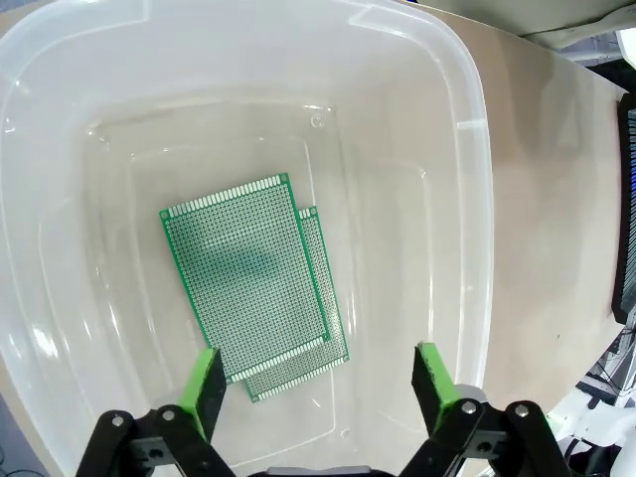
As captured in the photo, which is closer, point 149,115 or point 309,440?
point 149,115

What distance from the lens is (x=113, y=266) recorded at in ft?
0.59

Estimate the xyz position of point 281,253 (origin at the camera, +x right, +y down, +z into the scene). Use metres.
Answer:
(-0.024, 0.007, 0.225)

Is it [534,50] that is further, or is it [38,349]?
[534,50]

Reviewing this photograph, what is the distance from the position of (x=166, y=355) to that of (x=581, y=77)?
0.61 metres

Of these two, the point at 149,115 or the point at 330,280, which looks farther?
the point at 330,280

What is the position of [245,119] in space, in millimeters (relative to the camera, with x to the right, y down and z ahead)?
(-44, -73, 202)

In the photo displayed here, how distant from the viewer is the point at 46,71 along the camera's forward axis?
8.9 centimetres

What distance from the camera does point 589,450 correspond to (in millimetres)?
1845

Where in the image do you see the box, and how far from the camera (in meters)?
(467, 169), 0.160 meters

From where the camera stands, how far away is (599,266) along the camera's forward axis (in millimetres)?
497

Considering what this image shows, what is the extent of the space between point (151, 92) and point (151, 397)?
18.7 centimetres

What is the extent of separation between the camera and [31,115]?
9.9cm

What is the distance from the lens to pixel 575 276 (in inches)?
17.43

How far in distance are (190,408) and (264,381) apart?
14.7 centimetres

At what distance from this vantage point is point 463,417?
0.299 ft

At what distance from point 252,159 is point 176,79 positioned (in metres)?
0.07

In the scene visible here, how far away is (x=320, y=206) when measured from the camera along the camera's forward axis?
0.23 meters
